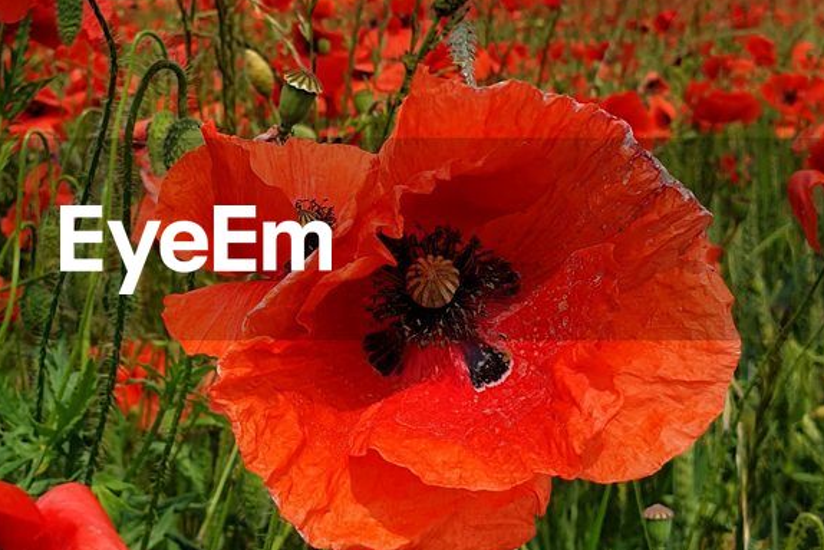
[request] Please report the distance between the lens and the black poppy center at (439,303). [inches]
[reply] 11.5
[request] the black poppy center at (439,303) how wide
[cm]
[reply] 2.4
